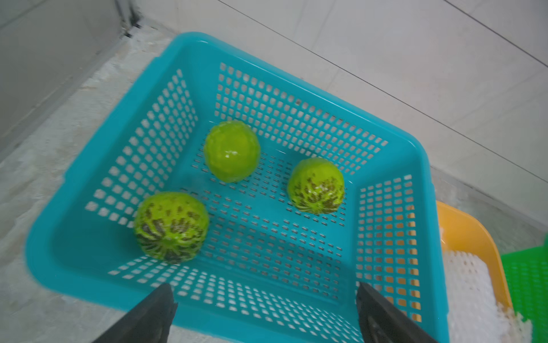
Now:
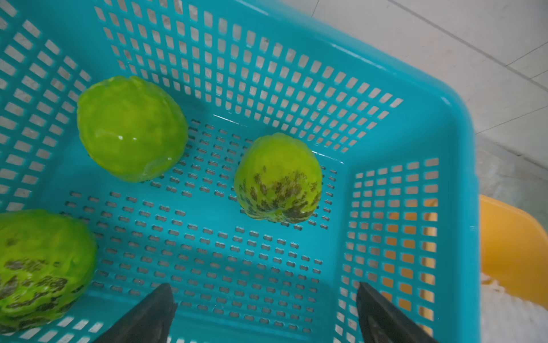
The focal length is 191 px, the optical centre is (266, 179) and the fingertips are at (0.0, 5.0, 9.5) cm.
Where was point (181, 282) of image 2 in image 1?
[250, 254]
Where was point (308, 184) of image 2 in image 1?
[338, 185]
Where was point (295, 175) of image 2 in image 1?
[332, 179]
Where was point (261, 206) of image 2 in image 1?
[310, 197]
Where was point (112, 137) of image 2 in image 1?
[232, 152]
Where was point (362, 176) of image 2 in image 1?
[365, 190]
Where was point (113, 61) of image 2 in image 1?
[212, 111]
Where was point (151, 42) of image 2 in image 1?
[243, 103]
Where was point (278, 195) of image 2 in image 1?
[322, 190]
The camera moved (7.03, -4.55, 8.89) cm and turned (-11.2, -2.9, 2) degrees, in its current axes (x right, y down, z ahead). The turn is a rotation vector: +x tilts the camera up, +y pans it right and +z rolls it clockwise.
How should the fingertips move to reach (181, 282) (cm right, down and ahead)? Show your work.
In image 1: (250, 254)
Lens distortion: small
Corrected for the turn = (250, 254) rotated by (11.2, 2.9, -2) degrees = (262, 214)
Disparity in x = 262 - 181 = 81 px
Pixels from centre = 262 - 266 = -4 px
Depth = (focal length * move right - pixels from centre * move ahead) / disparity = (191 * 7.03 - (-4) * 8.89) / 81 = (1342.73 - (-35.56)) / 81 = 1378.29 / 81 = 17.0 cm
Right of the camera ≈ -7.5 cm
Down from the camera ≈ 8.5 cm
From the fingertips = (right, down, depth) - fingertips = (-7.5, 8.5, 17.0) - (0.0, 5.0, 9.5) = (-7.5, 3.5, 7.5) cm
Between the fingers? no
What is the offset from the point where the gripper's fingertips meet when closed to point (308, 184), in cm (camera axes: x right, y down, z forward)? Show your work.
In image 1: (338, 185)
Lens distortion: small
Corrected for the turn = (338, 185) rotated by (11.2, 2.9, -2) degrees = (350, 144)
Disparity in x = 350 - 308 = 42 px
Pixels from centre = 350 - 266 = 84 px
Depth = (focal length * move right - pixels from centre * move ahead) / disparity = (191 * 7.03 - 84 * 8.89) / 42 = (1342.73 - 746.76) / 42 = 595.97 / 42 = 14.2 cm
Right of the camera = (x - centre x) * depth / focal length = (308 - 266) * 14.2 / 191 = 3.1 cm
Down from the camera = (y - centre y) * depth / focal length = (184 - 179) * 14.2 / 191 = 0.4 cm
From the fingertips = (right, down, depth) - fingertips = (3.1, 0.4, 14.2) - (0.0, 5.0, 9.5) = (3.1, -4.6, 4.7) cm
Between the fingers? no
